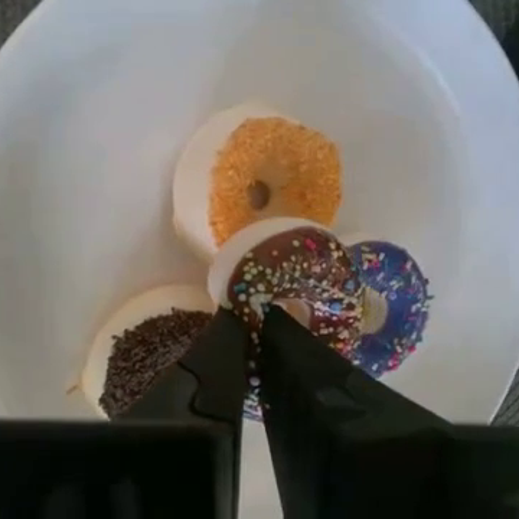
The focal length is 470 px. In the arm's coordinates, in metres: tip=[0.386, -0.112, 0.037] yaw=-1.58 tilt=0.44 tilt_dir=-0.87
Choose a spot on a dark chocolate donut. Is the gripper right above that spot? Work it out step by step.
Dark chocolate donut: pixel (146, 353)
Going straight down, the gripper lands at: (189, 307)
Gap right in the picture ≈ -0.018 m
Gap up in the picture ≈ -0.008 m
Picture right, in the arm's axes = (cos(yaw), sin(yaw)) = (cos(-1.58), sin(-1.58)) = (-0.009, -1.000)
Picture up, in the arm's axes = (-sin(yaw), cos(yaw)) = (1.000, -0.009)
Move = gap right × picture right + gap up × picture up = -0.018 × (-0.009, -1.000) + (-0.008) × (1.000, -0.009) = (-0.008, 0.018) m
Goal = tip + move = (0.386, -0.112) + (-0.008, 0.018) = (0.378, -0.094) m
Length of the move = √((-0.008)² + 0.018²) = 0.01970 m
Lined up (within 0.02 m)? 0.01970 < 0.02, so yes
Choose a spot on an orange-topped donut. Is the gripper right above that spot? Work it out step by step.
Orange-topped donut: pixel (273, 179)
Going straight down, the gripper lands at: (189, 307)
Gap right in the picture ≈ 0.017 m
Gap up in the picture ≈ 0.038 m
Picture right, in the arm's axes = (cos(yaw), sin(yaw)) = (cos(-1.58), sin(-1.58)) = (-0.009, -1.000)
Picture up, in the arm's axes = (-sin(yaw), cos(yaw)) = (1.000, -0.009)
Move = gap right × picture right + gap up × picture up = 0.017 × (-0.009, -1.000) + 0.038 × (1.000, -0.009) = (0.038, -0.017) m
Goal = tip + move = (0.386, -0.112) + (0.038, -0.017) = (0.424, -0.129) m
Length of the move = √(0.038² + (-0.017)²) = 0.042 m
Lined up (within 0.02 m)? 0.042 ≥ 0.02, so no
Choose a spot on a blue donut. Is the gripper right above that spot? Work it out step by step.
Blue donut: pixel (391, 306)
Going straight down, the gripper lands at: (189, 307)
Gap right in the picture ≈ 0.061 m
Gap up in the picture ≈ 0.001 m
Picture right, in the arm's axes = (cos(yaw), sin(yaw)) = (cos(-1.58), sin(-1.58)) = (-0.009, -1.000)
Picture up, in the arm's axes = (-sin(yaw), cos(yaw)) = (1.000, -0.009)
Move = gap right × picture right + gap up × picture up = 0.061 × (-0.009, -1.000) + 0.001 × (1.000, -0.009) = (0.000, -0.061) m
Goal = tip + move = (0.386, -0.112) + (0.000, -0.061) = (0.386, -0.173) m
Length of the move = √(0.000² + (-0.061)²) = 0.061 m
Lined up (within 0.02 m)? 0.061 ≥ 0.02, so no
